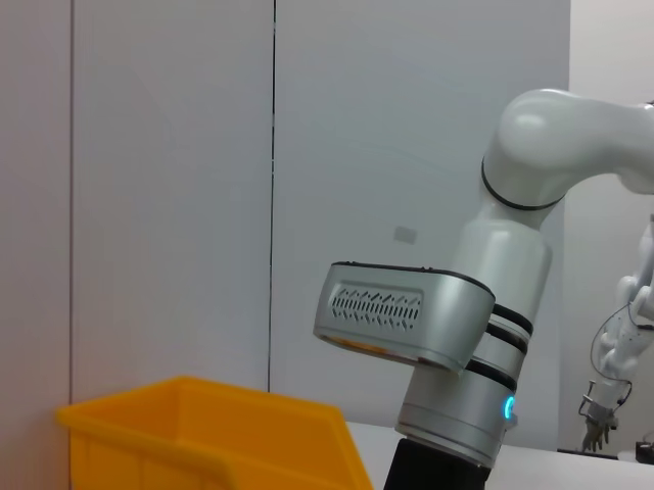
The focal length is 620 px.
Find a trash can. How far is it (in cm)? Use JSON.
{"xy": [203, 428], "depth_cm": 58.7}
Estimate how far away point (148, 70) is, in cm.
63.1
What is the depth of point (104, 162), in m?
0.573
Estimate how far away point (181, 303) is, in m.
0.696
